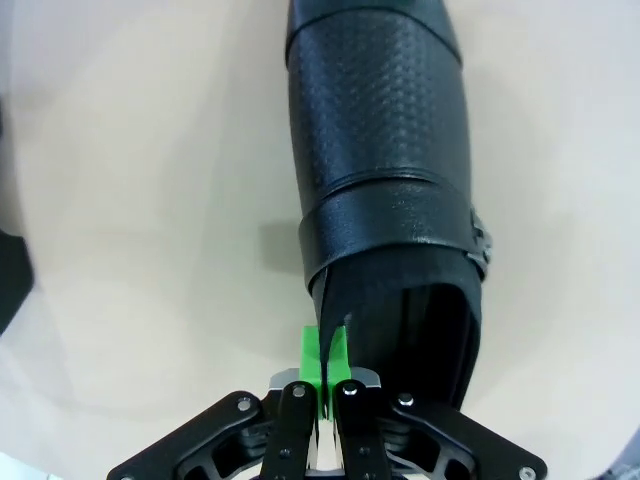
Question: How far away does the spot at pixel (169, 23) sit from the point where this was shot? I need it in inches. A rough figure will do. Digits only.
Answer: 6

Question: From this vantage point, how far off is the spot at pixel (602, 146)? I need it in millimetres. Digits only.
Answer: 181

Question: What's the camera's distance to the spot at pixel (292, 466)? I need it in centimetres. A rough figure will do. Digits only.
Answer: 8

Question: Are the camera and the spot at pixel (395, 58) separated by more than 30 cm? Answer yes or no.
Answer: No.

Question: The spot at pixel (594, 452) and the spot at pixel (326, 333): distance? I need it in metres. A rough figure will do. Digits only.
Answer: 0.47

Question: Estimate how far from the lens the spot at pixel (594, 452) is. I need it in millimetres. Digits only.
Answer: 314

